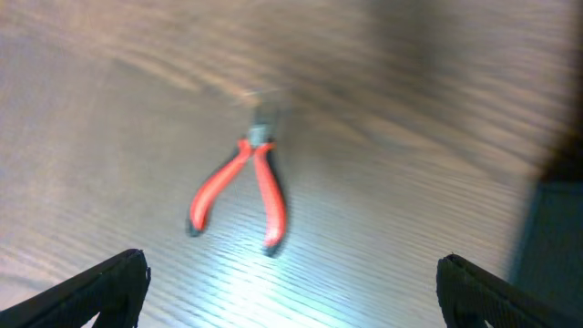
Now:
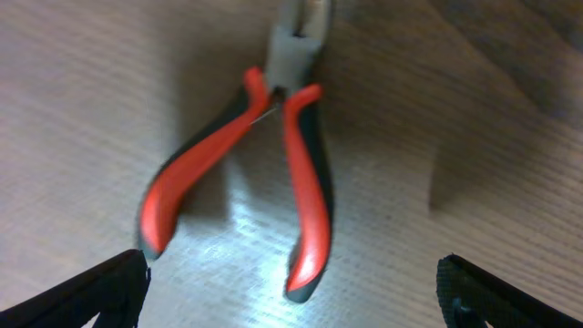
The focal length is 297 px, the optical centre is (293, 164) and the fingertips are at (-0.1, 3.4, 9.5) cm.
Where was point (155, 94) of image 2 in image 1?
[185, 150]
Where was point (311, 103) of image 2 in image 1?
[269, 149]
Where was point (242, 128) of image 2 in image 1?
[237, 163]
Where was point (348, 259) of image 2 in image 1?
[300, 234]
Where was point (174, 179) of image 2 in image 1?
[206, 191]
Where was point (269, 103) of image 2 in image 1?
[250, 153]
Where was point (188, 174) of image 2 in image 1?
[212, 188]
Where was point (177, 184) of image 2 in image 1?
[208, 194]
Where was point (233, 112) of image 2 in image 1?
[233, 157]
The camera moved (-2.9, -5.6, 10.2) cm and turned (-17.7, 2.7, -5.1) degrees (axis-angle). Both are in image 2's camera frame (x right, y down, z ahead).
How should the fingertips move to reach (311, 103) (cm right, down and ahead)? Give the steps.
Same point in image 1: (269, 149)
Lens distortion: small
Corrected for the turn = (269, 149) rotated by (17.7, -2.7, 5.1) degrees = (258, 49)
Shift in y = 49 − 103 = -54 px
Pixels from centre = 49 − 164 = -115 px
Depth = (focal length × move down − pixels from centre × move ahead) ÷ shift = (297 × (-5.6) − (-115) × 10.2) ÷ (-54) = (-1663.2 − (-1173)) ÷ (-54) = -490.2 ÷ (-54) = 9.1 cm
Right of the camera = (x − centre x) × depth ÷ focal length = (311 − 293) × 9.1 ÷ 297 = 0.6 cm
Down from the camera = (y − centre y) × depth ÷ focal length = (103 − 164) × 9.1 ÷ 297 = -1.9 cm
Offset = (right, down, depth) − fingertips = (0.6, -1.9, 9.1) − (-0.1, 3.4, 9.5) = (0.7, -5.3, -0.4) cm
Would closing now pinch that exact spot? no
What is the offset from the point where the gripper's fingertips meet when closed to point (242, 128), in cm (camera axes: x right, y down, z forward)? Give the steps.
Same point in image 1: (237, 163)
Lens distortion: small
Corrected for the turn = (237, 163) rotated by (17.7, -2.7, 5.1) degrees = (223, 62)
Shift in y = 62 − 128 = -66 px
Pixels from centre = 62 − 164 = -102 px
Depth = (focal length × move down − pixels from centre × move ahead) ÷ shift = (297 × (-5.6) − (-102) × 10.2) ÷ (-66) = (-1663.2 − (-1040.4)) ÷ (-66) = -622.8 ÷ (-66) = 9.4 cm
Right of the camera = (x − centre x) × depth ÷ focal length = (242 − 293) × 9.4 ÷ 297 = -1.6 cm
Down from the camera = (y − centre y) × depth ÷ focal length = (128 − 164) × 9.4 ÷ 297 = -1.1 cm
Offset = (right, down, depth) − fingertips = (-1.6, -1.1, 9.4) − (-0.1, 3.4, 9.5) = (-1.5, -4.5, -0.1) cm
Would closing now pinch that exact spot? no
